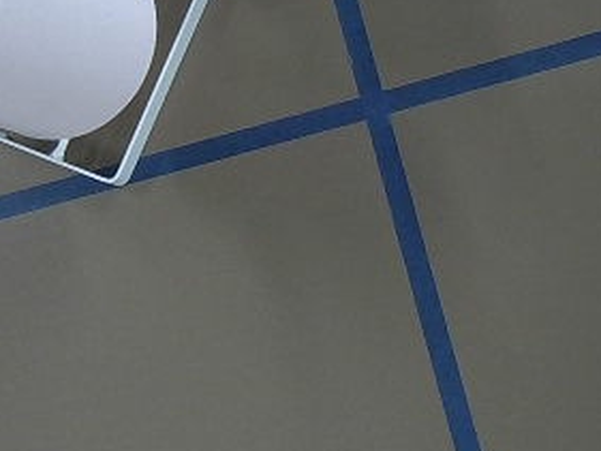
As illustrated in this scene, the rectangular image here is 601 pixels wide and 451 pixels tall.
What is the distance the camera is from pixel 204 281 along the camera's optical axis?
41.9cm

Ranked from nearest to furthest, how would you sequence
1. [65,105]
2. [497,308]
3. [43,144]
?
[65,105] → [497,308] → [43,144]

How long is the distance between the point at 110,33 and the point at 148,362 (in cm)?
15.9

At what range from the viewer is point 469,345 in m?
0.403

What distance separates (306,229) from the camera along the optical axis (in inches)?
16.32

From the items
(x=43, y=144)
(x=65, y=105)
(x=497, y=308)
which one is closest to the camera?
(x=65, y=105)

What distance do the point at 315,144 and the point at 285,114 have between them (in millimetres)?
18

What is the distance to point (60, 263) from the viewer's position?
0.427 meters

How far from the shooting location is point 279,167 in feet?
1.371

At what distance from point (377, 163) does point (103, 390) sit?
14.8 cm

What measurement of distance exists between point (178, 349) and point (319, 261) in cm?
6.9

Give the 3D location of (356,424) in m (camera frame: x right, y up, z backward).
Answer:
(0.023, -0.080, -0.406)

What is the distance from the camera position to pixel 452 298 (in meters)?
0.405

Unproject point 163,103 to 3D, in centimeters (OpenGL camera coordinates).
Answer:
(-5.8, 5.2, -42.6)

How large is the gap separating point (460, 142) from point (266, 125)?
0.082 meters

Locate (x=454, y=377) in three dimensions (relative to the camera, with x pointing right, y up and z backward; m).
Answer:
(0.062, -0.061, -0.403)

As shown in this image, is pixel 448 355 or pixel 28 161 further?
pixel 28 161

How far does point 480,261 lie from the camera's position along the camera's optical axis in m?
0.404

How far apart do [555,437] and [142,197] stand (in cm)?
19.6

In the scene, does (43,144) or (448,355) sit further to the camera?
(43,144)

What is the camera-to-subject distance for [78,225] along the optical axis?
1.402 ft

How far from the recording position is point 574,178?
40.2cm
